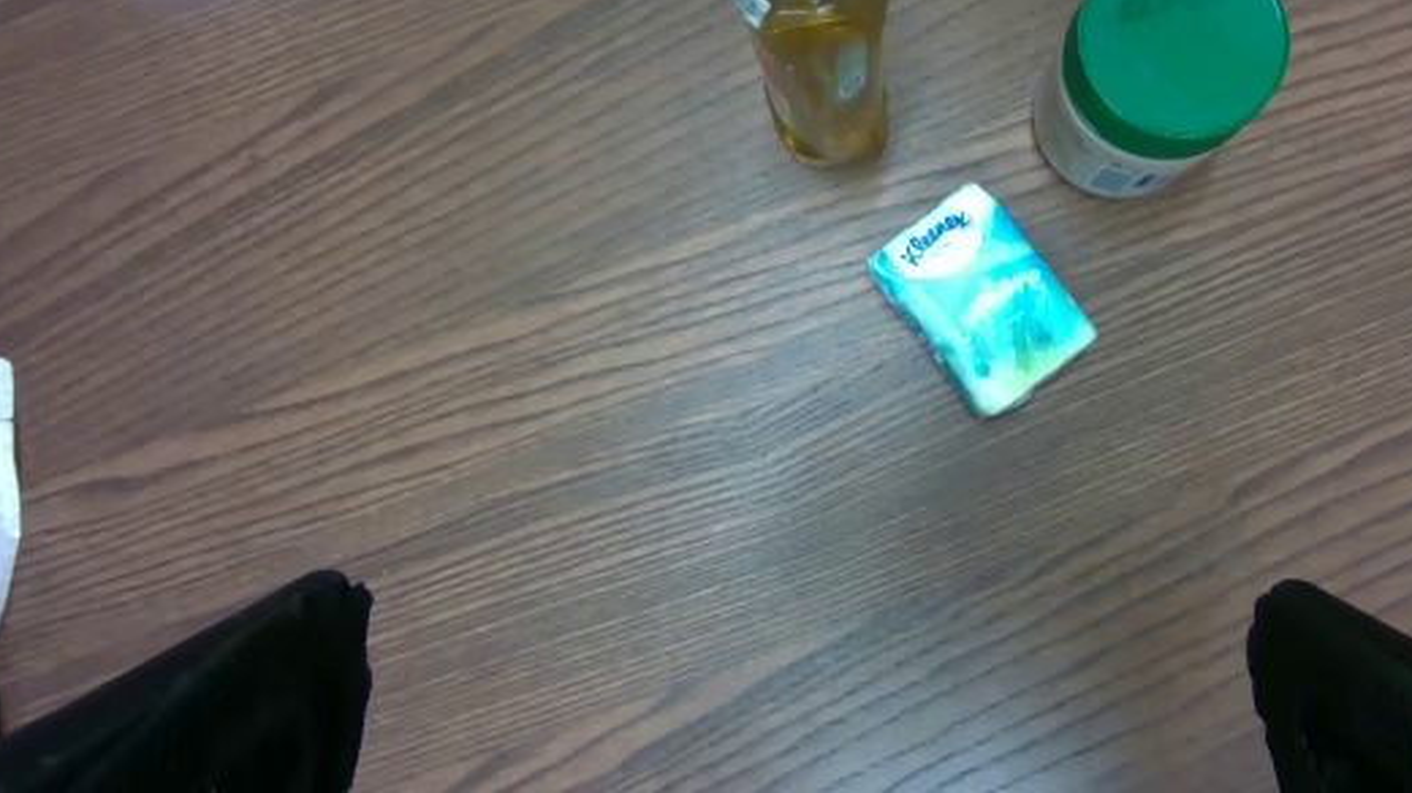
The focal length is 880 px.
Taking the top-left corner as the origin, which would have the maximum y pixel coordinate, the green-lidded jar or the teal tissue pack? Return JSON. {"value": "the teal tissue pack"}
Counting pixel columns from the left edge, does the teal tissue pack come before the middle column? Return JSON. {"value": "no"}
